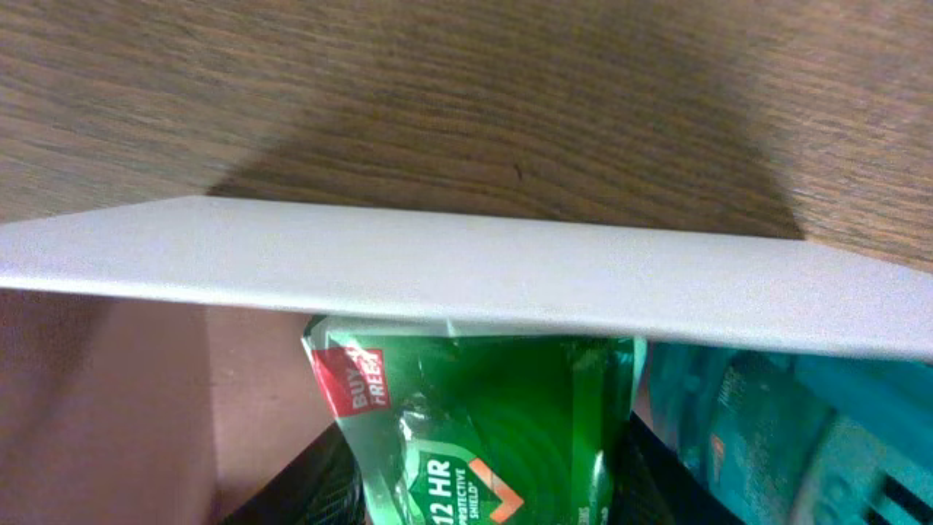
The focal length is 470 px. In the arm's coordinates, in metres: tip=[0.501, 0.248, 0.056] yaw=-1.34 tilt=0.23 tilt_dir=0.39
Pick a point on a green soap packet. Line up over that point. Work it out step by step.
Green soap packet: at (481, 423)
Where the gripper would land: (461, 434)
Offset right in the picture: about 0.004 m
Offset up in the picture: about 0.016 m
Picture right, in the arm's axes = (cos(yaw), sin(yaw)) = (cos(-1.34), sin(-1.34)) = (0.229, -0.973)
Picture up, in the arm's axes = (-sin(yaw), cos(yaw)) = (0.973, 0.229)
Move = offset right * picture right + offset up * picture up = 0.004 * (0.229, -0.973) + 0.016 * (0.973, 0.229) = (0.016, 0.000) m
Target = tip + move = (0.501, 0.248) + (0.016, 0.000) = (0.517, 0.248) m
Distance to move = sqrt(0.016^2 + 0.000^2) = 0.016 m
Lined up before moving (within 0.02 m)? 0.016 < 0.02, so yes
